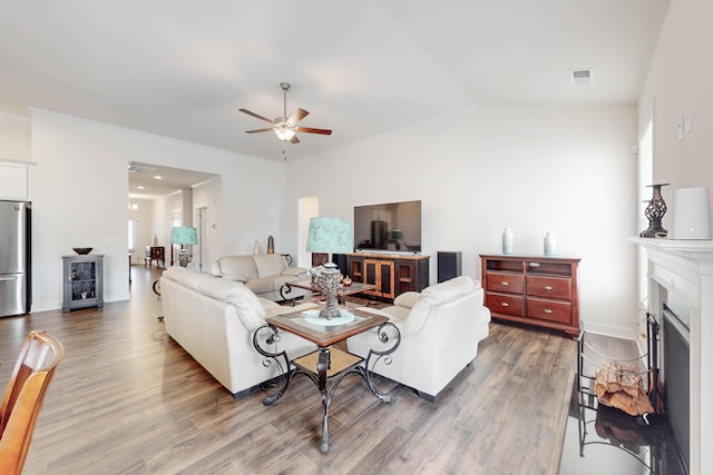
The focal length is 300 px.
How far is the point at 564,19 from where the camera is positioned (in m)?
2.33

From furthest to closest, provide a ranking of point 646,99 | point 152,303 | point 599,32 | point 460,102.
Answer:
point 152,303
point 460,102
point 646,99
point 599,32

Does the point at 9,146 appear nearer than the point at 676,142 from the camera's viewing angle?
No

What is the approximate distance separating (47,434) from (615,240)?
5.46 metres

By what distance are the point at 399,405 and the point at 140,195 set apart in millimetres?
12680

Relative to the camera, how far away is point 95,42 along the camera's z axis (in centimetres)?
303

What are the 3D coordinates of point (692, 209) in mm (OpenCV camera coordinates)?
(1471, -122, 1316)

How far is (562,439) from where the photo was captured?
183 centimetres

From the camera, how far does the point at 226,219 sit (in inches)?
278

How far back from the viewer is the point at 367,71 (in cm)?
354

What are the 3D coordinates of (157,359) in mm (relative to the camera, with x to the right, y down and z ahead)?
(-1967, 1212, 2973)

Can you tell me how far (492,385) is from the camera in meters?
2.50

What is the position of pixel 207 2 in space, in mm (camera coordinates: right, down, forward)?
(-1234, -1951, 2494)

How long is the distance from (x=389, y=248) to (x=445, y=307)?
10.6ft

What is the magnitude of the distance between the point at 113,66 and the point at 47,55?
1.95ft

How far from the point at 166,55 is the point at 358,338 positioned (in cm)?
355

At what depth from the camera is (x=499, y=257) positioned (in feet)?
13.1

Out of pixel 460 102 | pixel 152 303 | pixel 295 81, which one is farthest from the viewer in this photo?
pixel 152 303

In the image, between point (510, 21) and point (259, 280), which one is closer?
point (510, 21)

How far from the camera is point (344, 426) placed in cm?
196

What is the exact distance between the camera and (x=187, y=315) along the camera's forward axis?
2.83m

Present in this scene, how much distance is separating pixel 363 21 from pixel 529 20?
1.38 m

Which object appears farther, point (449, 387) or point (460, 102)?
point (460, 102)
